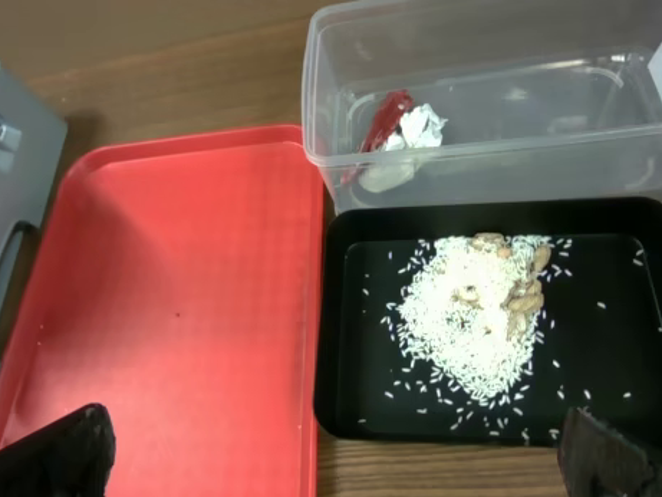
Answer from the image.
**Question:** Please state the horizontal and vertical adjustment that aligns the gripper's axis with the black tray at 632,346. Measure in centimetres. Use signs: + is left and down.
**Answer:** -22.1, 13.4

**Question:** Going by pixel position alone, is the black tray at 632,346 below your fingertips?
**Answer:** no

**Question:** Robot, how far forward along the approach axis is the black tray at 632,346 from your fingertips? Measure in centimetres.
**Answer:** 21.7

